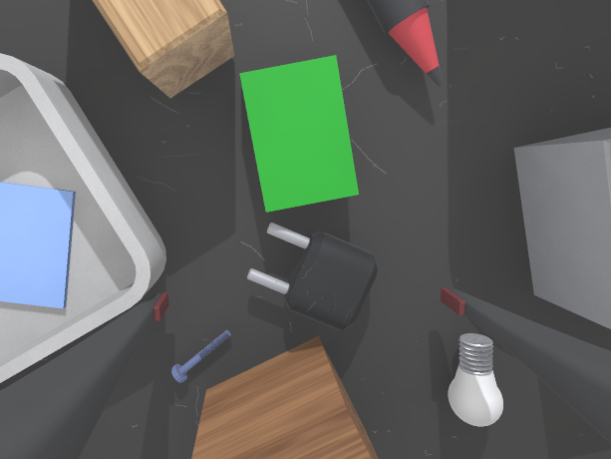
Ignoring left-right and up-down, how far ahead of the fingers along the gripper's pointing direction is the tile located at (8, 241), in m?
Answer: 0.008 m
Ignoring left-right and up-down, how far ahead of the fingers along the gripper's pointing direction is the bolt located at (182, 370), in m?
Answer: 0.007 m
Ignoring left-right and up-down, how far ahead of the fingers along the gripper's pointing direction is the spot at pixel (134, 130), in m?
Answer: 0.015 m
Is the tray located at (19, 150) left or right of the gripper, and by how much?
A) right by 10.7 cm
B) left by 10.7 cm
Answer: B) left by 10.7 cm
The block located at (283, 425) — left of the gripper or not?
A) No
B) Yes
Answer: B) Yes
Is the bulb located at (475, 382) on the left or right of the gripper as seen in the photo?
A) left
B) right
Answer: B) right
